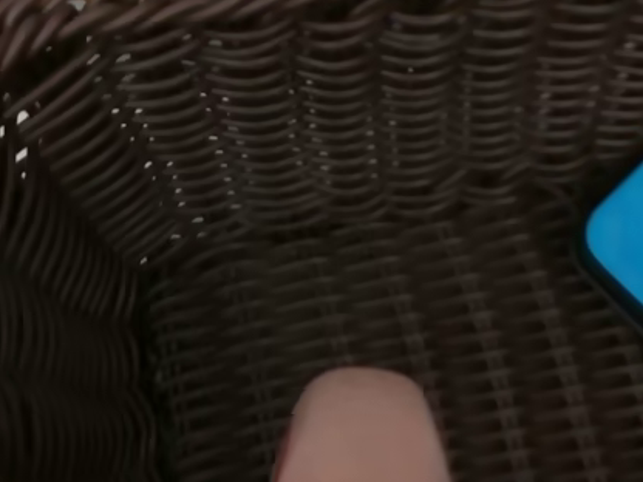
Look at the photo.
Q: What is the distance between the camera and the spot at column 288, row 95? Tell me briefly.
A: Looks like 23.2 centimetres.
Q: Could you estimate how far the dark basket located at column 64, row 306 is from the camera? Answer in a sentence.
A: The dark basket located at column 64, row 306 sits about 23.3 centimetres away.
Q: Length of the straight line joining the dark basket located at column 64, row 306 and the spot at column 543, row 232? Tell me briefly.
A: Looks like 14.0 centimetres.
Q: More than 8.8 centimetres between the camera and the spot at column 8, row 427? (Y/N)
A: Y
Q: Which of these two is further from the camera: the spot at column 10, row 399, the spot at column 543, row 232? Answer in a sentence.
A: The spot at column 543, row 232, it's more distant.
